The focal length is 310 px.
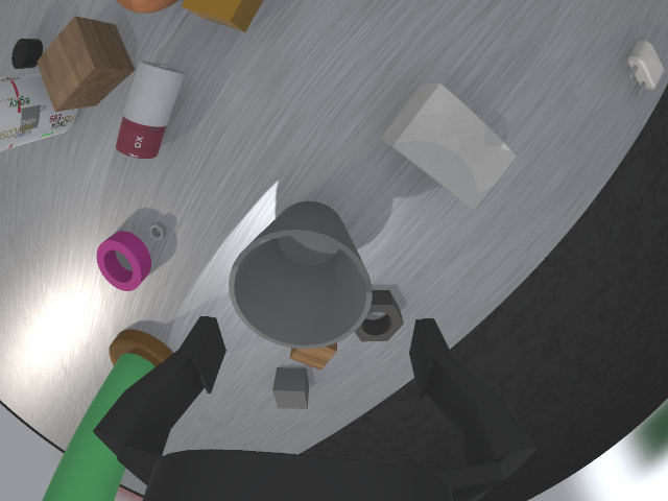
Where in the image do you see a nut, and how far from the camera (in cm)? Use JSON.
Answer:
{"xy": [384, 323], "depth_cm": 25.5}

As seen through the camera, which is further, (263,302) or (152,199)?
(152,199)

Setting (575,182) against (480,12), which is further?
(575,182)

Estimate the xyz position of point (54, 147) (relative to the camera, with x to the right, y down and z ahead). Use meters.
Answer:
(-0.250, -0.092, 0.188)

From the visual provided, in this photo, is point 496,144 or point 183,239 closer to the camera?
point 496,144

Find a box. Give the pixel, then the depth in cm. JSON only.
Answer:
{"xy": [450, 143], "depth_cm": 15.5}

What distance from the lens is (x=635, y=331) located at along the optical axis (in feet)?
3.821

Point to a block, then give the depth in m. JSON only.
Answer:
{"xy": [291, 387], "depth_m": 0.270}

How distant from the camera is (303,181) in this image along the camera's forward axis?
210 mm

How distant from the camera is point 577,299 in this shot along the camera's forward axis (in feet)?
3.383

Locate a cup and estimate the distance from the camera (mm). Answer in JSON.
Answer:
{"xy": [302, 280], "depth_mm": 221}

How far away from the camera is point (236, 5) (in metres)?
0.129

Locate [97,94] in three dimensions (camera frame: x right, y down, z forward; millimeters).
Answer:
(-173, -114, 161)

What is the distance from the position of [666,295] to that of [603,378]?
65.9 centimetres

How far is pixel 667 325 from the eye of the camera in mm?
1180

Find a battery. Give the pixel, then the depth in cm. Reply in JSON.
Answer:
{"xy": [148, 110], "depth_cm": 15.6}

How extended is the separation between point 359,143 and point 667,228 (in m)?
1.723

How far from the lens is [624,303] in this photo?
1.060 m

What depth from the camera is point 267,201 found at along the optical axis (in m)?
0.217

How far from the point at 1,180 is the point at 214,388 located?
13.84 inches

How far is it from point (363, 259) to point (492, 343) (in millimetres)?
1143

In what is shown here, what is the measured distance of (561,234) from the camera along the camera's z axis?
0.745ft
